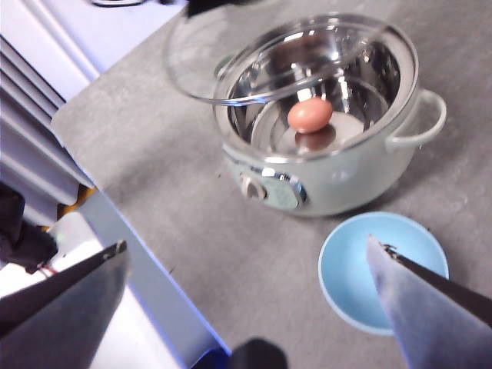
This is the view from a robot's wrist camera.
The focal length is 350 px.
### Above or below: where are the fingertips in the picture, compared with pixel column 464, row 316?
above

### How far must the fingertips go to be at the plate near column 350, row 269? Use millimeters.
about 287 mm

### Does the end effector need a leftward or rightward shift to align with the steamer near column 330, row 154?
right

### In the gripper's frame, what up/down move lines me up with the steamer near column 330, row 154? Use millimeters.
23 mm down

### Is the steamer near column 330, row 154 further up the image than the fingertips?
yes

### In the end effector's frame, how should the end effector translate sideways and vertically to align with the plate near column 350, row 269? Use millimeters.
110 mm right, 159 mm down

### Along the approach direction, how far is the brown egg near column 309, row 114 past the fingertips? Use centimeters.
about 31.9 cm

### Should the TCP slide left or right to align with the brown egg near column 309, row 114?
right

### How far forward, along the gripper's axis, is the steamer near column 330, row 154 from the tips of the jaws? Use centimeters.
about 20.9 cm

